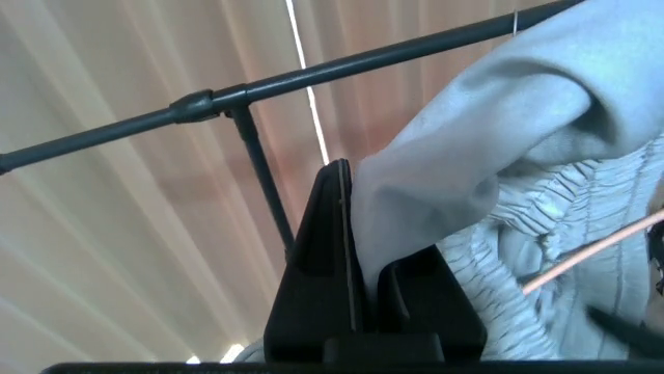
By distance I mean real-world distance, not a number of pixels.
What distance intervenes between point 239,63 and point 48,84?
0.312 meters

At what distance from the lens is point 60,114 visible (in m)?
0.584

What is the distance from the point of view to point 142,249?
0.820 metres

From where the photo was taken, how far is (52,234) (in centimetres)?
74.8

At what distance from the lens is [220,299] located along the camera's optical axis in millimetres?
988

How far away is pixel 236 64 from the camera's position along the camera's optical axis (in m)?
0.586

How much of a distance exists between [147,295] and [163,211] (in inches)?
12.81

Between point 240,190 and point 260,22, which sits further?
point 240,190

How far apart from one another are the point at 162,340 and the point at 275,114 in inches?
34.92

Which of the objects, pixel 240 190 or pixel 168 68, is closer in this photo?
pixel 168 68

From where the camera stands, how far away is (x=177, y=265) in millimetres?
868

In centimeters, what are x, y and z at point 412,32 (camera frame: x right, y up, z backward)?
(14.6, 27.3, -59.7)

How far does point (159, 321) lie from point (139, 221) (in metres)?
0.421

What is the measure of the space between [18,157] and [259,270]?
0.631 m

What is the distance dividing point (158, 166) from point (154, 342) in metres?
0.710

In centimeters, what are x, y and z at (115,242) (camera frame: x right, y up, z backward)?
(-51.0, -13.3, -79.3)

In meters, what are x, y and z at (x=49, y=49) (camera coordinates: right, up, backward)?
(-0.440, 0.215, -0.522)

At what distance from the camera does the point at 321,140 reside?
27.50 inches

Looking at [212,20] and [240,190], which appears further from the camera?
[240,190]

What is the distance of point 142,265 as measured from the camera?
85.3cm

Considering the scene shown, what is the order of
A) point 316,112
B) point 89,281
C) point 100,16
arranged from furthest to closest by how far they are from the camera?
point 89,281 > point 316,112 > point 100,16

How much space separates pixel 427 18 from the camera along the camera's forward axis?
1.915 ft

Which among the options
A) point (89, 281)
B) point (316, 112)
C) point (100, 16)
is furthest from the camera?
point (89, 281)
